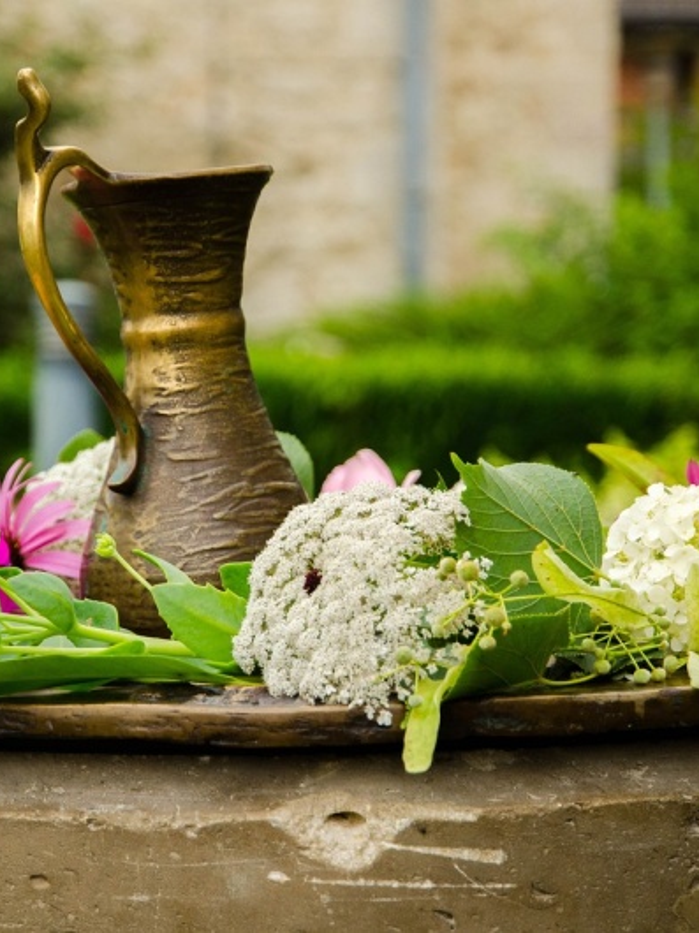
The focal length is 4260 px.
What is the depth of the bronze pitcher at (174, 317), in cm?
204.9
